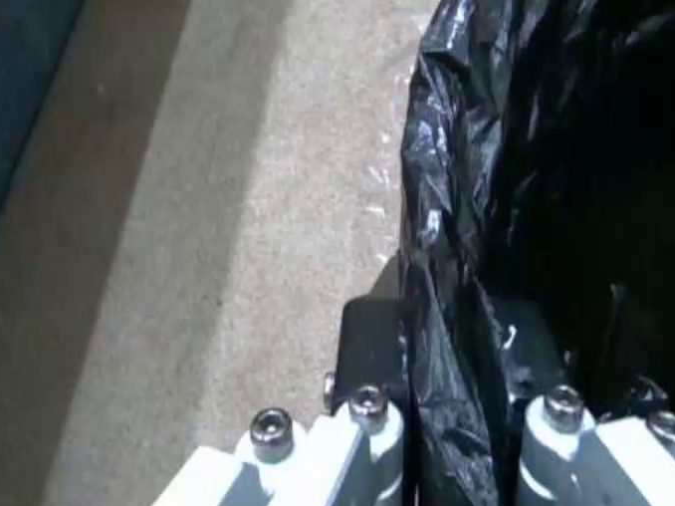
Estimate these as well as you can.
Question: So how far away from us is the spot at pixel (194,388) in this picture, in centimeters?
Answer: 46.2 centimeters

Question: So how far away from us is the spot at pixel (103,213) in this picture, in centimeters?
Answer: 58.8 centimeters

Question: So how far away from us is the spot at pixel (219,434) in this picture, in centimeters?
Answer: 43.5 centimeters

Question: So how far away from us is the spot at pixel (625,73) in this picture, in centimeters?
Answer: 15.1 centimeters

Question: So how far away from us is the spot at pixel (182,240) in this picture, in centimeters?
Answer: 53.5 centimeters

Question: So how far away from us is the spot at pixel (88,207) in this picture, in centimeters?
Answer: 59.9 centimeters

